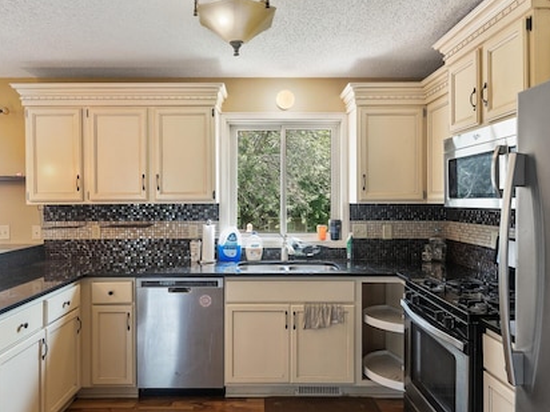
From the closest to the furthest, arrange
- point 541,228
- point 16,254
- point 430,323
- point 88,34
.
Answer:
point 541,228 < point 430,323 < point 88,34 < point 16,254

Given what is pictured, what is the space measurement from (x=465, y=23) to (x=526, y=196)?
4.69 ft

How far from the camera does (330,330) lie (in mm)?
2979

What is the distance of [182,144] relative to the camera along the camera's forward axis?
11.1 ft

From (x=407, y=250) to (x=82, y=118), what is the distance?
273 centimetres

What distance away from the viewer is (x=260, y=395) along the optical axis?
3.06m

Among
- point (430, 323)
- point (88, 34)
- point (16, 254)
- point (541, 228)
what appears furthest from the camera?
point (16, 254)

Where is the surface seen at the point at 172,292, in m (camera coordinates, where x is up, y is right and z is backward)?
(-0.59, -0.69, -3.04)

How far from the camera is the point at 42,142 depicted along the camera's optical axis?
343 centimetres

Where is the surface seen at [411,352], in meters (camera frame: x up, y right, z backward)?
(-0.83, 0.78, -2.43)

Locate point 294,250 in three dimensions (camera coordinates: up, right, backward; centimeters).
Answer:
(-36, 16, -355)

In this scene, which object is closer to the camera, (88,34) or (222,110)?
(88,34)

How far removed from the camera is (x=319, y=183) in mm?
3769

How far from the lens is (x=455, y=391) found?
1858 millimetres

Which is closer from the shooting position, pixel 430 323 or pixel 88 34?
pixel 430 323

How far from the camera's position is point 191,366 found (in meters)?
3.03

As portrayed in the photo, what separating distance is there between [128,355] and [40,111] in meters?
1.92

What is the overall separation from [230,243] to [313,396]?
4.26 ft

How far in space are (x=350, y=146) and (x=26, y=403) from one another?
271 centimetres

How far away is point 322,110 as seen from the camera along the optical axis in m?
3.66

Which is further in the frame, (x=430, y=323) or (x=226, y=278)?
(x=226, y=278)

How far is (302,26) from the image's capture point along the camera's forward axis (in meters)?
2.59

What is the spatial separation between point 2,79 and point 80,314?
212cm
